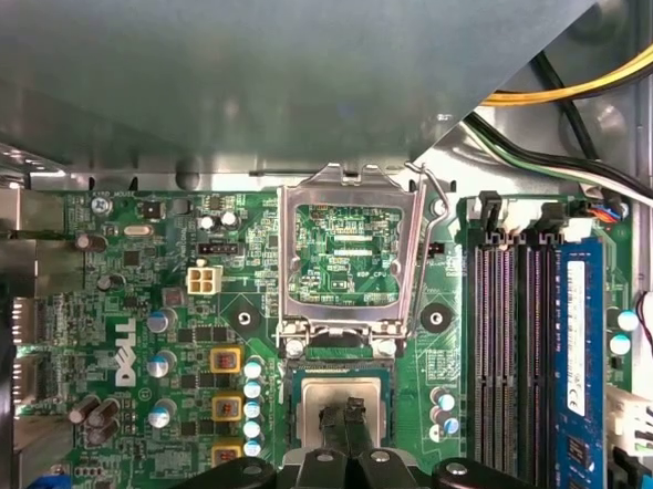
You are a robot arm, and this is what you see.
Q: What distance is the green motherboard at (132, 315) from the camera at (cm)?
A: 16.8 cm
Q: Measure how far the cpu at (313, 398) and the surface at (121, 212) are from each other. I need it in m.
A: 0.103 m
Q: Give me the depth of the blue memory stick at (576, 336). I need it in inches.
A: 6.1 in
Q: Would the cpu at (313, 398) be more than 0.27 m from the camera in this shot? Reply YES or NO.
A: NO
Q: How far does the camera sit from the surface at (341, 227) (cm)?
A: 17.3 cm
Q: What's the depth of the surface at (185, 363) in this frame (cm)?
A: 16.9 cm
